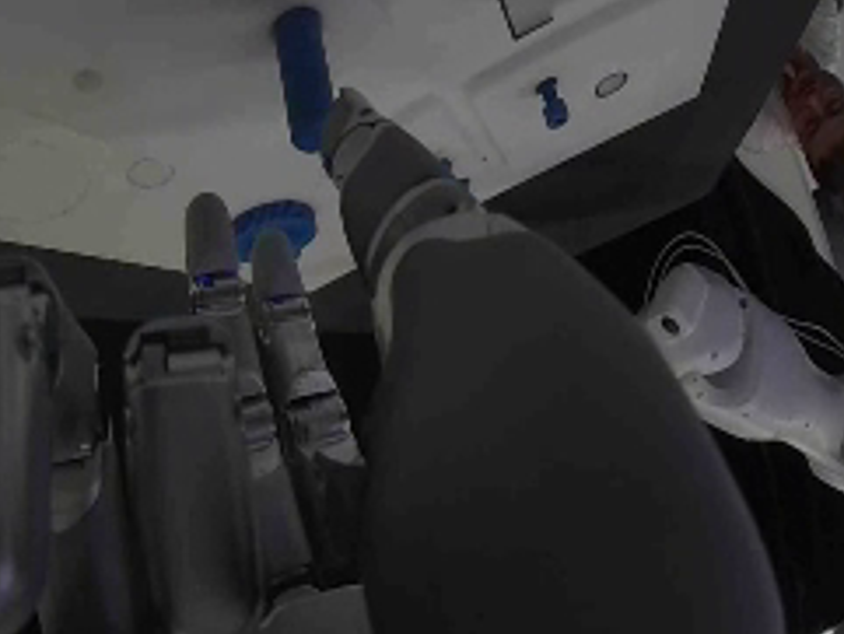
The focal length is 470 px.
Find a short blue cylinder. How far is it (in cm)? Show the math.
Location: (306, 75)
Edge pixels: (295, 8), (316, 150)
Span in pixels = √((316 − 295)² + (150 − 8)²) = 144 px
Actual span ≈ 4.1 cm
Depth = focal length × actual span / span in pixels = 470 × 4.1 / 144 = 13.4 cm
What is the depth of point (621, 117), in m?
0.32
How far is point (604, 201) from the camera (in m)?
0.51
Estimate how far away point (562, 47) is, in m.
0.21
